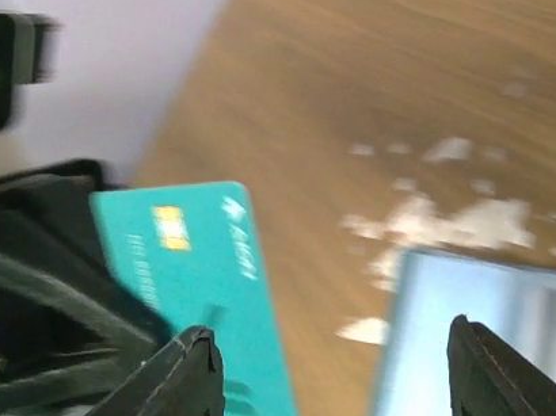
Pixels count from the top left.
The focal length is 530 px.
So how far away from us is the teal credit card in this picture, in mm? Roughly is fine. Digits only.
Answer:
127
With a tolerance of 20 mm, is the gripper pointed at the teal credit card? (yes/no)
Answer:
No.
